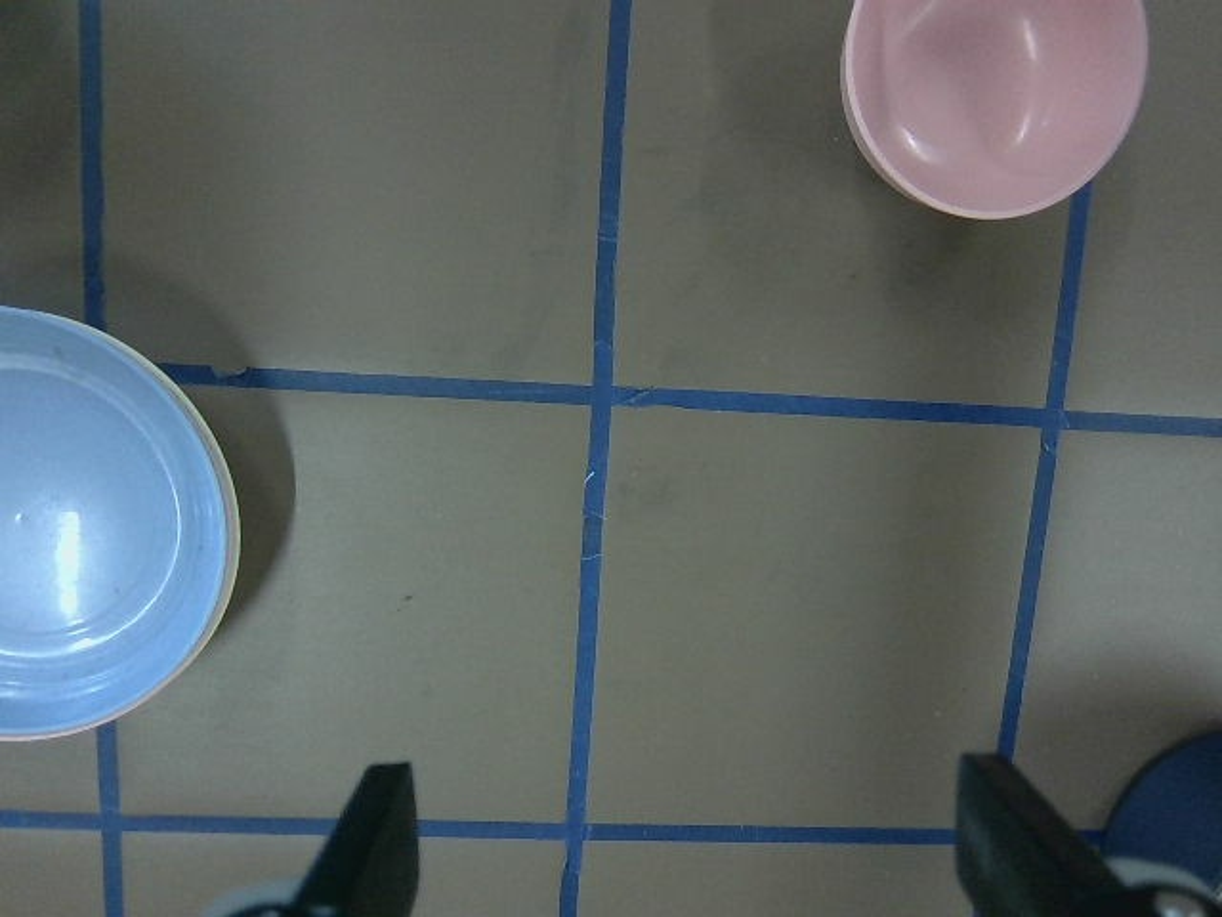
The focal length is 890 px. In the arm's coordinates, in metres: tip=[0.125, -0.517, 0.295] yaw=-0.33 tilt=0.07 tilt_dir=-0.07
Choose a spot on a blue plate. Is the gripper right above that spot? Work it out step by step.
Blue plate: pixel (117, 488)
Spot straight below the gripper: (602, 516)
Offset right in the picture ≈ -0.237 m
Offset up in the picture ≈ 0.022 m
Picture right, in the arm's axes = (cos(yaw), sin(yaw)) = (cos(-0.33), sin(-0.33)) = (0.946, -0.324)
Picture up, in the arm's axes = (-sin(yaw), cos(yaw)) = (0.324, 0.946)
Move = offset right * picture right + offset up * picture up = -0.237 * (0.946, -0.324) + 0.022 * (0.324, 0.946) = (-0.217, 0.098) m
New position = tip + move = (0.125, -0.517) + (-0.217, 0.098) = (-0.092, -0.419) m
Length of the move = sqrt((-0.217)^2 + 0.098^2) = 0.238 m
Lined up (within 0.02 m)? 0.238 >= 0.02, so no
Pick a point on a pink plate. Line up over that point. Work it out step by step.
Pink plate: pixel (986, 106)
Spot straight below the gripper: (602, 516)
Offset right in the picture ≈ 0.191 m
Offset up in the picture ≈ 0.199 m
Picture right, in the arm's axes = (cos(yaw), sin(yaw)) = (cos(-0.33), sin(-0.33)) = (0.946, -0.324)
Picture up, in the arm's axes = (-sin(yaw), cos(yaw)) = (0.324, 0.946)
Move = offset right * picture right + offset up * picture up = 0.191 * (0.946, -0.324) + 0.199 * (0.324, 0.946) = (0.245, 0.126) m
New position = tip + move = (0.125, -0.517) + (0.245, 0.126) = (0.370, -0.391) m
Length of the move = sqrt(0.245^2 + 0.126^2) = 0.276 m
Already lined up (within 0.02 m)? 0.276 >= 0.02, so no
